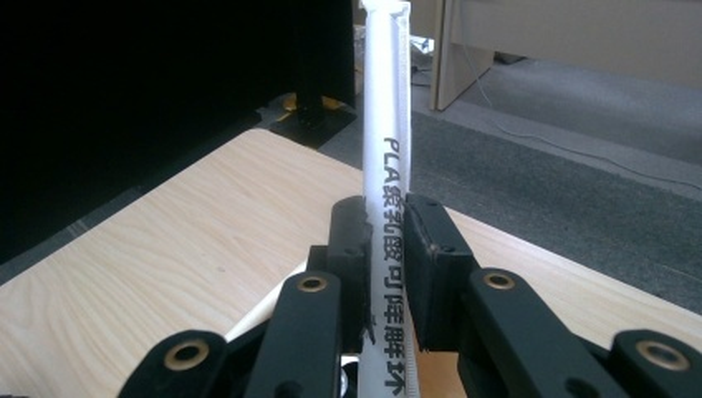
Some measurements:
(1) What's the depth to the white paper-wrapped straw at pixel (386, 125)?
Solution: 105 millimetres.
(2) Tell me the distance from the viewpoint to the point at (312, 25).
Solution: 1320 millimetres.
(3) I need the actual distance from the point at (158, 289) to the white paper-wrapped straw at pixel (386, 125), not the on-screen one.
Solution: 349 millimetres.
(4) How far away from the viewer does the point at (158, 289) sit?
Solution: 363 millimetres.
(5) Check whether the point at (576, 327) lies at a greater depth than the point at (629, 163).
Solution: No.
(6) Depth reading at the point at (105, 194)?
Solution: 1005 millimetres.
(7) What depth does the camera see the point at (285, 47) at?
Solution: 1307 millimetres.
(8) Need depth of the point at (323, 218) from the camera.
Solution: 415 millimetres.
